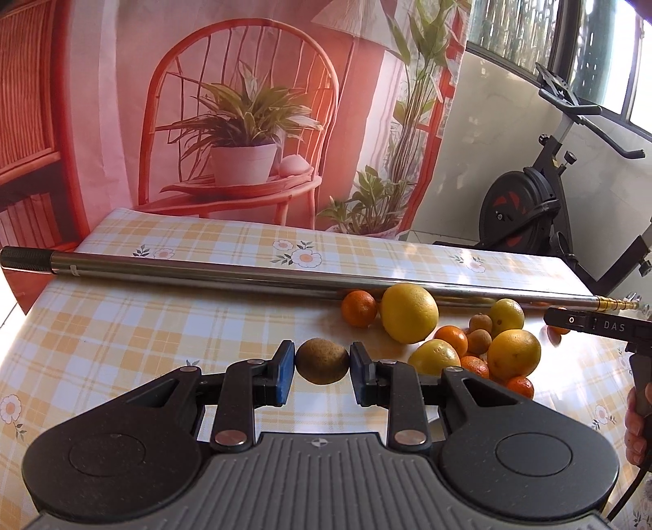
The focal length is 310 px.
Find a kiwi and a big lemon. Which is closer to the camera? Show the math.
Kiwi: at (320, 359), depth ≈ 13.7 cm
Big lemon: at (408, 310), depth ≈ 26.8 cm
Depths: 13.7 < 26.8
Closer: kiwi
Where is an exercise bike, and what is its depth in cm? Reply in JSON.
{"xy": [524, 212], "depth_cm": 106.2}
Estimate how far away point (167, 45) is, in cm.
32.6
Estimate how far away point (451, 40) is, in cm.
64.8
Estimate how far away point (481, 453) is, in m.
0.050
